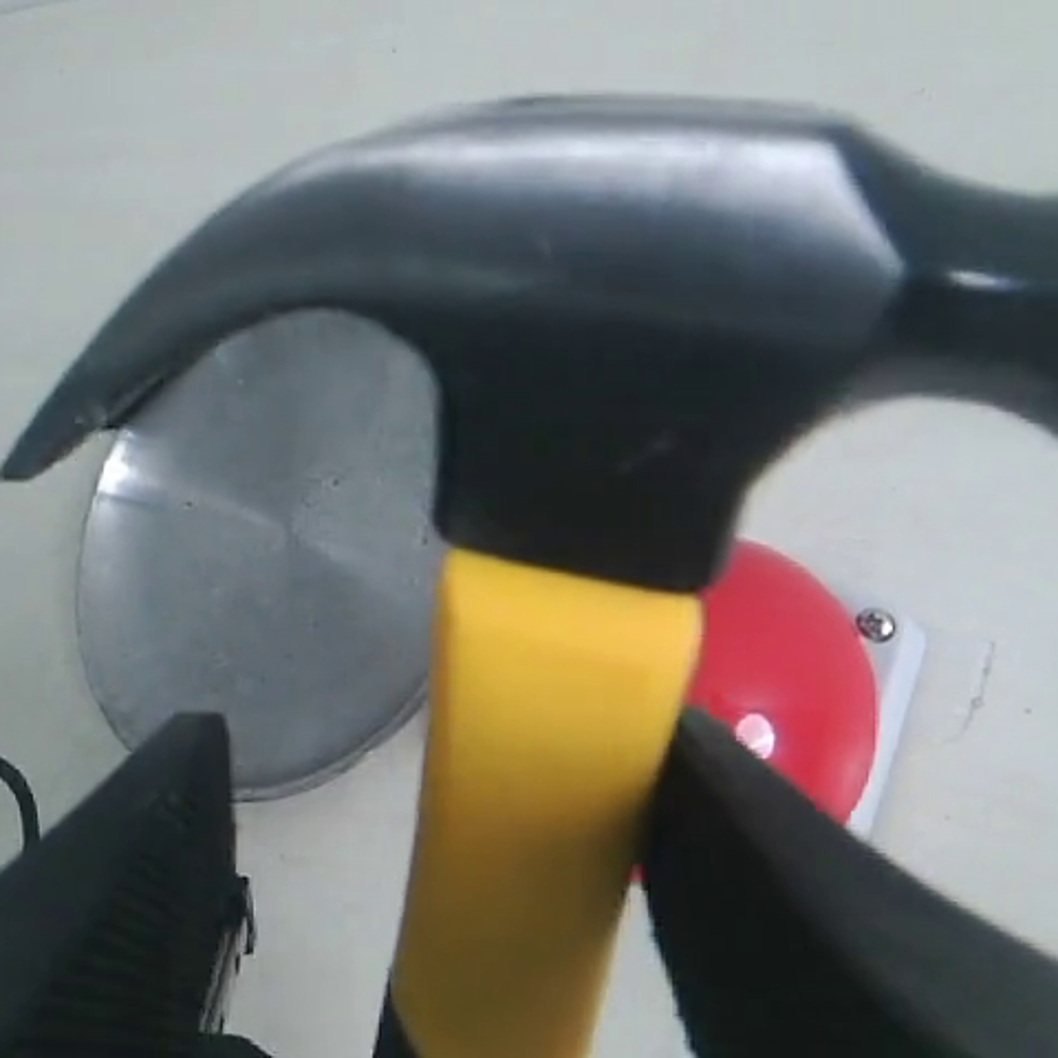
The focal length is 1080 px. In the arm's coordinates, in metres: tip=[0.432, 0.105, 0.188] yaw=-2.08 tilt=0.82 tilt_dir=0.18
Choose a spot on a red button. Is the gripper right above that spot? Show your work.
Red button: at (792, 664)
Going straight down, the gripper lands at: (822, 781)
Error right in the picture ≈ -0.003 m
Error up in the picture ≈ 0.027 m
Picture right, in the arm's axes = (cos(yaw), sin(yaw)) = (cos(-2.08), sin(-2.08)) = (-0.487, -0.873)
Picture up, in the arm's axes = (-sin(yaw), cos(yaw)) = (0.873, -0.487)
Move = error right * picture right + error up * picture up = -0.003 * (-0.487, -0.873) + 0.027 * (0.873, -0.487) = (0.025, -0.011) m
Target = tip + move = (0.432, 0.105) + (0.025, -0.011) = (0.457, 0.094) m
Length of the move = sqrt(0.025^2 + (-0.011)^2) = 0.027 m
Lined up (within 0.02 m)? 0.027 >= 0.02, so no
